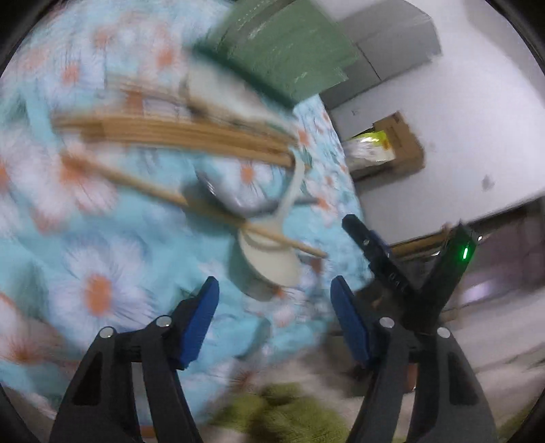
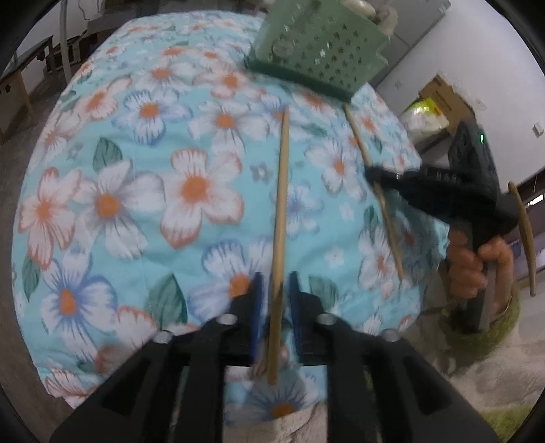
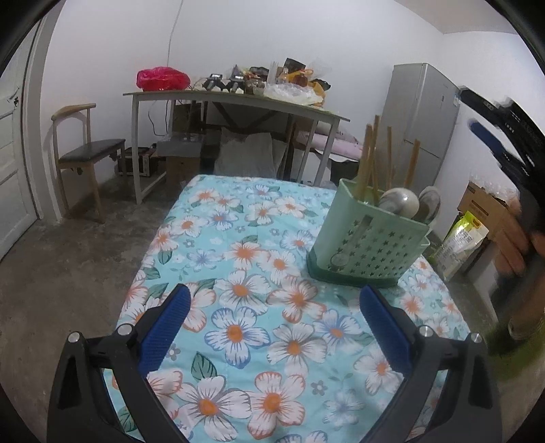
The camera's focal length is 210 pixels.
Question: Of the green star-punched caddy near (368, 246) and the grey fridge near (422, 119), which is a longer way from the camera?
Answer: The grey fridge

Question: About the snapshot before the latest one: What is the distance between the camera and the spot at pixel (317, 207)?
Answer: Around 162 mm

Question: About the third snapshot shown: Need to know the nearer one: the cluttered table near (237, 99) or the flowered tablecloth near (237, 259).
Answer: The flowered tablecloth

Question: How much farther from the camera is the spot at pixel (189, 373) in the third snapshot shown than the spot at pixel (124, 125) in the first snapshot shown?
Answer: 49 mm

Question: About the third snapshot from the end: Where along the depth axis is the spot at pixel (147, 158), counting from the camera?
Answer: Around 113 mm

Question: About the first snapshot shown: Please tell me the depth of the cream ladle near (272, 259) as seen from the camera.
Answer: Around 174 mm

